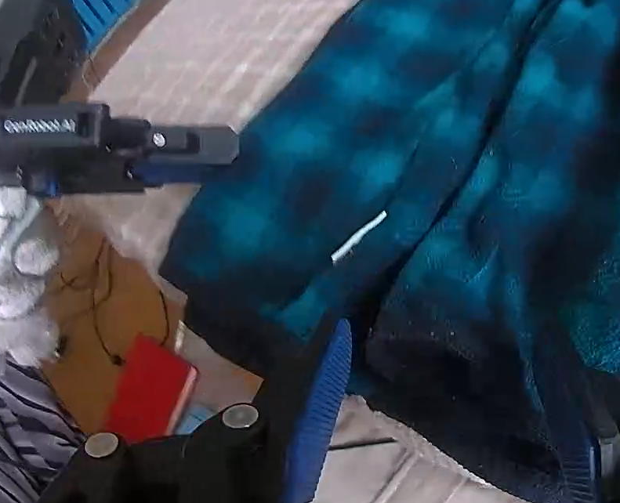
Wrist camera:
**Question:** Compute the depth of the spot at (118,17) in camera coordinates. Report lengths in mm. Tell me briefly.
**Answer:** The spot at (118,17) sits 1644 millimetres from the camera.

**Question:** How far into the scene is the spot at (570,113), counting from the camera, in mm? Use a full sentence.
**Answer:** The range from the camera to the spot at (570,113) is 170 millimetres.

**Question:** depth of the spot at (367,59)
Report lengths in mm. Use a full sentence.
**Answer:** Relative to the camera, the spot at (367,59) sits at a depth of 240 millimetres.

**Question:** Could you check which is nearer to the camera, the spot at (119,303) or the spot at (38,218)? Use a full sentence.
**Answer:** Of the spot at (119,303) and the spot at (38,218), the shallower in depth is the spot at (38,218).

**Question:** what is distance of the spot at (546,203) to the camera
Report lengths in mm. Use a full sentence.
**Answer:** Seen from the camera, the spot at (546,203) lies at a depth of 157 millimetres.

**Question:** Is the spot at (255,176) at less than 400 millimetres from the camera? Write 1 for yes and 0 for no.
**Answer:** 1

